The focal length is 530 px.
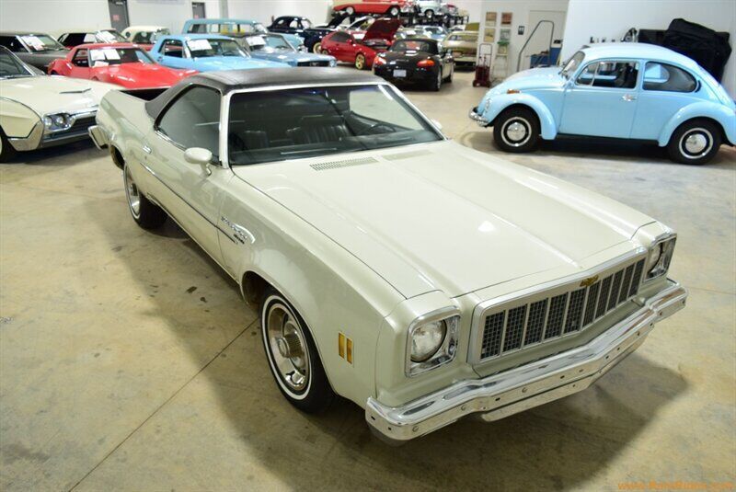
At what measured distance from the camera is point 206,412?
2553 millimetres

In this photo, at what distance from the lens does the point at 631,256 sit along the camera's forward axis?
2.28m

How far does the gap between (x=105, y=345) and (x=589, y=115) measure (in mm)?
6601

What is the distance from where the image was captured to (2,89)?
6582mm

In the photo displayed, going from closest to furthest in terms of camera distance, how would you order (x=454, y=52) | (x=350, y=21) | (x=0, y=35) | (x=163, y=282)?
1. (x=163, y=282)
2. (x=0, y=35)
3. (x=454, y=52)
4. (x=350, y=21)

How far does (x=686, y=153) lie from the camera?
725cm

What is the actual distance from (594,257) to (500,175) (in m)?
1.02

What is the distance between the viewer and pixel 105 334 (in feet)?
10.4

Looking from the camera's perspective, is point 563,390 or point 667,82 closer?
point 563,390

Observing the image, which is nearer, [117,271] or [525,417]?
[525,417]

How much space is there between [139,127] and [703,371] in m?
4.09

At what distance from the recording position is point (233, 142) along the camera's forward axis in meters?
2.95

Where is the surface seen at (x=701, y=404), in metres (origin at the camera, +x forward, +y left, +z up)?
(2.69, -1.70, -0.80)

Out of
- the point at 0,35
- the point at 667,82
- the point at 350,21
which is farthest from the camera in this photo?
the point at 350,21

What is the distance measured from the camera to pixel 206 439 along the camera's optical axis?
7.84 ft

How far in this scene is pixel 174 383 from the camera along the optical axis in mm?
2756

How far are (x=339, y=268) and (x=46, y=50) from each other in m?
12.4

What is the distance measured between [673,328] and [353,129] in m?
2.40

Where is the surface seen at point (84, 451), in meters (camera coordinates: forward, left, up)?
(2.32, 1.25, -0.90)

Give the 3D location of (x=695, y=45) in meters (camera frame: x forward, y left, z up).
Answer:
(9.77, -6.04, 3.71)

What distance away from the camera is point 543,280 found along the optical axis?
2.00m

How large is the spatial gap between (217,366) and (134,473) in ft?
2.46

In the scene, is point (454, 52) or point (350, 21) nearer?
point (454, 52)
